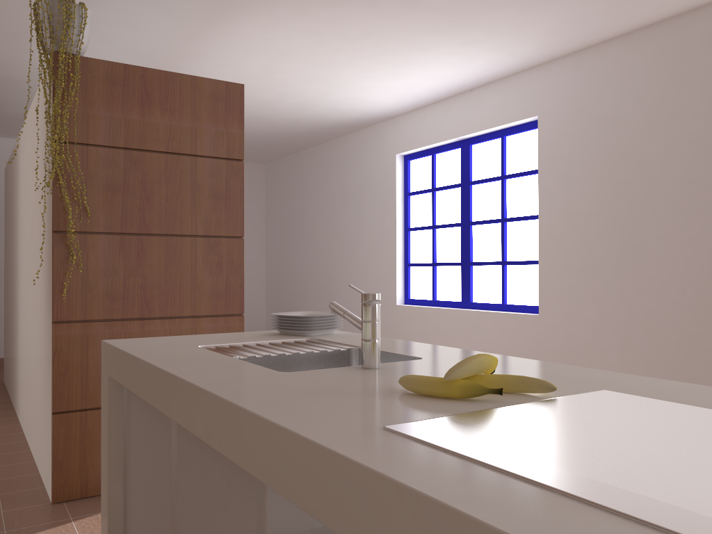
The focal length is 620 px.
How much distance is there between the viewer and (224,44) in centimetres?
400

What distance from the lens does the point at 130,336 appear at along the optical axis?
289 centimetres

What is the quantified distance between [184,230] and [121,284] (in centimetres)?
39

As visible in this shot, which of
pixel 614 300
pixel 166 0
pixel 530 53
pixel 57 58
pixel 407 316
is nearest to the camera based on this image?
pixel 57 58

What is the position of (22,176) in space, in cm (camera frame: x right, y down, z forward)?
(-221, -60, 408)

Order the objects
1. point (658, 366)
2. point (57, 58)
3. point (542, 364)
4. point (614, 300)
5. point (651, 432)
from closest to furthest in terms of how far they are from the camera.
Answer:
point (651, 432) < point (542, 364) < point (57, 58) < point (658, 366) < point (614, 300)

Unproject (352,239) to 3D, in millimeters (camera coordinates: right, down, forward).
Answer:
(-33, -290, 6516)

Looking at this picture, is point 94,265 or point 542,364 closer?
point 542,364

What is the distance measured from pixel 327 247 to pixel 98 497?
175 inches

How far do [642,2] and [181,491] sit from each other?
11.2 ft

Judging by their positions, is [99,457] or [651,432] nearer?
[651,432]

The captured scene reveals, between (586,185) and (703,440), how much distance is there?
3.56 meters

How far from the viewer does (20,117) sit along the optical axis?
5867 millimetres

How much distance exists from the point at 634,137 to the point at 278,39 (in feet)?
7.55

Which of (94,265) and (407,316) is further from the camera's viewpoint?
(407,316)

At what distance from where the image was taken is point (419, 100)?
17.4 feet

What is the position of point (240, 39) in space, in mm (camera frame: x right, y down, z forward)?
(-729, -1443, 3909)

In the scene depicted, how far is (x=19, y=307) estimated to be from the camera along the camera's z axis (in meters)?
4.29

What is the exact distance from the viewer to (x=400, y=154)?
19.2 ft

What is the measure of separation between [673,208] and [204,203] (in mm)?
2648

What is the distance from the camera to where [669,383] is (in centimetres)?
121

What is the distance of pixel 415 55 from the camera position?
4215mm

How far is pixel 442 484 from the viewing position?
2.08 ft
